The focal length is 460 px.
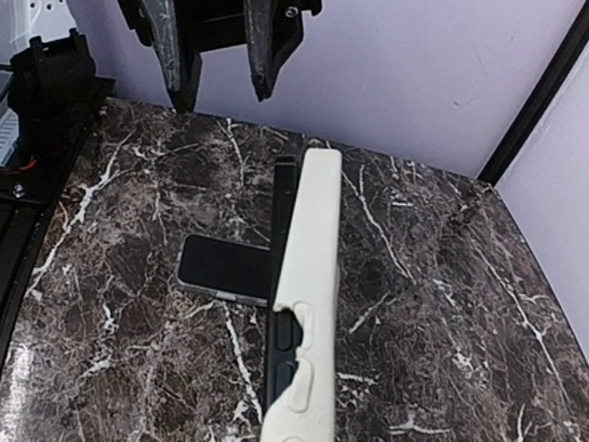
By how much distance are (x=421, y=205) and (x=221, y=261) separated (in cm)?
35.2

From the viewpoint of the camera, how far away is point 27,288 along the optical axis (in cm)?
36.5

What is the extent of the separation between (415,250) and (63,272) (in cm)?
42.7

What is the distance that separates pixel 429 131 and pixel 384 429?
0.571m

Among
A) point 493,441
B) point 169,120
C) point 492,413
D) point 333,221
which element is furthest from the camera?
point 169,120

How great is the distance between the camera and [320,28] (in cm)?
65.1

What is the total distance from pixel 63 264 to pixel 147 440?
18.9cm

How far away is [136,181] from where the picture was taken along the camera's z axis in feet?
1.690

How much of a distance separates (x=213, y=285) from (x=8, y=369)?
0.679 feet

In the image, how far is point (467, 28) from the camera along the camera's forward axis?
2.197 feet

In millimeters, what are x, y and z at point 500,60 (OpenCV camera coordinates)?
(359, -284, 713)

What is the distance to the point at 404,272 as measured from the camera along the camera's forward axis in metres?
0.552

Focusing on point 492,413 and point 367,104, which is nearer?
point 492,413

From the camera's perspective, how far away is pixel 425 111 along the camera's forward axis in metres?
0.771

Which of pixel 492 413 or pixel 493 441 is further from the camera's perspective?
pixel 492 413

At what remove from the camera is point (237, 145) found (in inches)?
25.00

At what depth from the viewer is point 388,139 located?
0.798m

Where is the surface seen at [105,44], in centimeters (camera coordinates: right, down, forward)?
(-28.8, -27.5, 62.9)

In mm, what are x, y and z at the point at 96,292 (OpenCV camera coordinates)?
(-182, 64, 390)

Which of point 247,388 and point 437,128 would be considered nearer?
point 247,388

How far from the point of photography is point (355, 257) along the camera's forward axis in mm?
543

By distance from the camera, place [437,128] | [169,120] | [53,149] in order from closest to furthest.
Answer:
1. [53,149]
2. [169,120]
3. [437,128]

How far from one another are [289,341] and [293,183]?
0.215 ft
